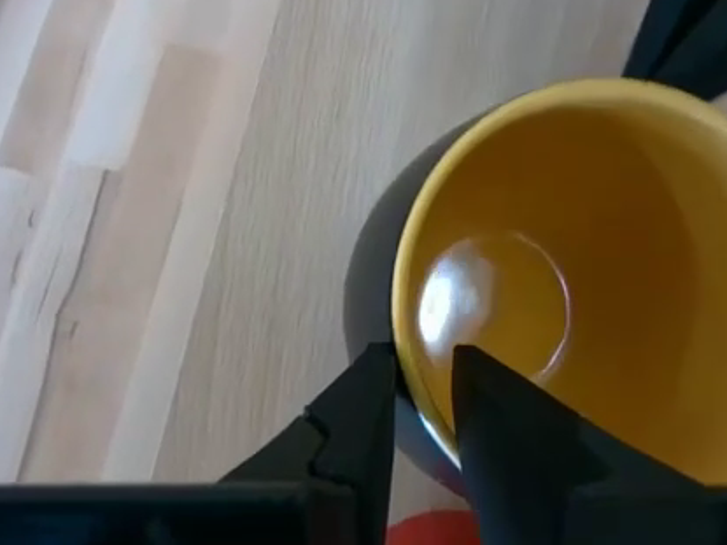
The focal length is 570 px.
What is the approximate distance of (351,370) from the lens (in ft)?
0.30

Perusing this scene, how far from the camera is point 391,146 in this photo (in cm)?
37.8

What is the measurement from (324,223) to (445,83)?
0.418 ft

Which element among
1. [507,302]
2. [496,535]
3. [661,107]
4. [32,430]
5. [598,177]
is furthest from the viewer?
[32,430]

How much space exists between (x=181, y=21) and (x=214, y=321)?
210 millimetres

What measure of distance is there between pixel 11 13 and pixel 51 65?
5.1 cm

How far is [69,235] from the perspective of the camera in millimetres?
370

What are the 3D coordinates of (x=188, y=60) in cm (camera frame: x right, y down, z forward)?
(-12.0, -14.5, 38.8)

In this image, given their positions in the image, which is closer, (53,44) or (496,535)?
(496,535)

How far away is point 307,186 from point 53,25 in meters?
0.21

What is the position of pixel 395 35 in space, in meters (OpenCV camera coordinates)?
(0.022, -0.164, 0.391)

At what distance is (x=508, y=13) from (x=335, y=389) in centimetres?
38.2

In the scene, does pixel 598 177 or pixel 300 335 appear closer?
pixel 598 177

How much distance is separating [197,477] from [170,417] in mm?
40

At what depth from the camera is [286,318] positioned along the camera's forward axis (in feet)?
1.19

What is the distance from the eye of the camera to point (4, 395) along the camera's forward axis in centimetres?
35.6

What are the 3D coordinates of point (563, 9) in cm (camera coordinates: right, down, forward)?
(14.0, -18.4, 39.3)

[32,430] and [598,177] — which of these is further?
[32,430]

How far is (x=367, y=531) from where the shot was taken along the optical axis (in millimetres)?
63

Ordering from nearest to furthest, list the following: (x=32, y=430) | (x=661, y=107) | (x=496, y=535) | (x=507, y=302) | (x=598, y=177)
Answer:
(x=496, y=535)
(x=661, y=107)
(x=598, y=177)
(x=507, y=302)
(x=32, y=430)

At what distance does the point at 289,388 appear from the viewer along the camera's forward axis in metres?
0.35

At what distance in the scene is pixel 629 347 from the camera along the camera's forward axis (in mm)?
158

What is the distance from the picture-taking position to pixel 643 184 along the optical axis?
5.44 inches
